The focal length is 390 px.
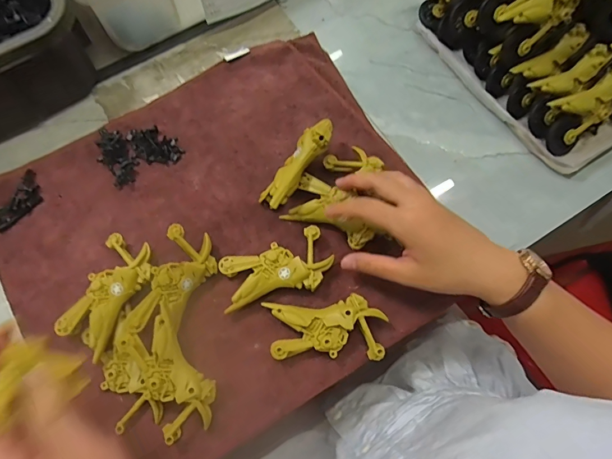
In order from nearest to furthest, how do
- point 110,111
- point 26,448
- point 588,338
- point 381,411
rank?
point 26,448 → point 588,338 → point 381,411 → point 110,111

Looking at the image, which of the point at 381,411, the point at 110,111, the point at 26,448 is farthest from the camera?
the point at 110,111

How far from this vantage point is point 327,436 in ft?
1.33

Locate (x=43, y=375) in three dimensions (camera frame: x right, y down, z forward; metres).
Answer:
(-0.138, 0.077, 0.199)

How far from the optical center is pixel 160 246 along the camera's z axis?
1.225 feet

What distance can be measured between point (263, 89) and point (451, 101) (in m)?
0.20

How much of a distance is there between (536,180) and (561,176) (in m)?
0.02

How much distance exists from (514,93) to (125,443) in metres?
0.48

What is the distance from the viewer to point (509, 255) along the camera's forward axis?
1.026 ft

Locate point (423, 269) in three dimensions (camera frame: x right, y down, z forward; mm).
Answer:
(91, 31, 312)

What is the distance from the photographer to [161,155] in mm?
395

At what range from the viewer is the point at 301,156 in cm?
36.3

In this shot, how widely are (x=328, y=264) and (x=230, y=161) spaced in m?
0.15

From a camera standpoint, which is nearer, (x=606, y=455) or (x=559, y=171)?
(x=606, y=455)

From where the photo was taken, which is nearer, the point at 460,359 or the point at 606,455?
the point at 606,455

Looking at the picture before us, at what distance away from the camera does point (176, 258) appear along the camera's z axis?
0.38m

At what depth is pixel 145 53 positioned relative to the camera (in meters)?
0.45

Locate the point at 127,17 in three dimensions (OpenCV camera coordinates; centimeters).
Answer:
(-18.6, -22.1, 39.9)

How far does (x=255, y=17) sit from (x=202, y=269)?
0.31 meters

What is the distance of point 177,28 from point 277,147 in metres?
0.18

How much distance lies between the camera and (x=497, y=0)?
38.5 cm

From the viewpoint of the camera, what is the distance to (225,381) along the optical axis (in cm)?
33.7

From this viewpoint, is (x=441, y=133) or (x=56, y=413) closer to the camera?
(x=56, y=413)
